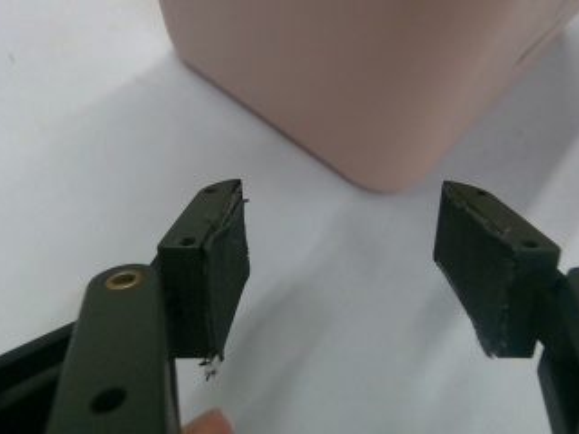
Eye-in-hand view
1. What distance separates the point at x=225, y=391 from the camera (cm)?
About 12.0 centimeters
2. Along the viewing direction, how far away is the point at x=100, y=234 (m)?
About 0.150 meters
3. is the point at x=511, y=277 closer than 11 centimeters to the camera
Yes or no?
Yes
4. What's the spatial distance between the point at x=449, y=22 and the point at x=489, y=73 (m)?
About 0.037 meters
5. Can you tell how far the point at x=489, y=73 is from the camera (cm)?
About 12.1 centimeters
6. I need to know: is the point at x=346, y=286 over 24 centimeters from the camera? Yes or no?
No
